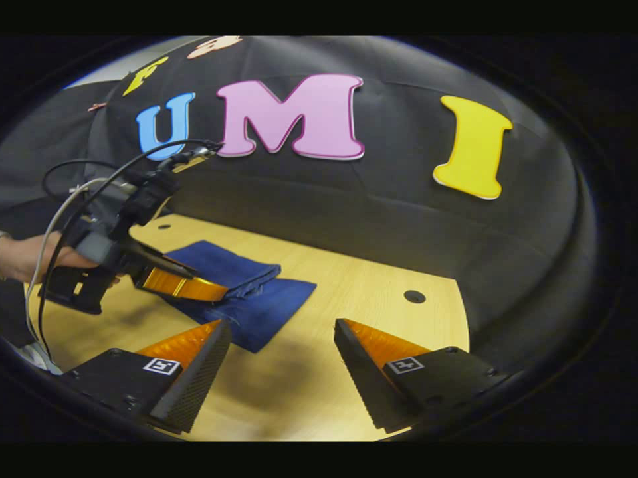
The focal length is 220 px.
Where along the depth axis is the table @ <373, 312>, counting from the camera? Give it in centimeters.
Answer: 39.2 cm
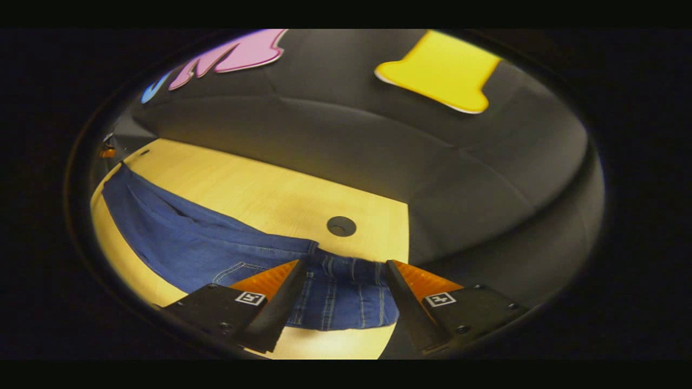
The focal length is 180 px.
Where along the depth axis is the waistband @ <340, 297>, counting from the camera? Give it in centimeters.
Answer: 19.8 cm
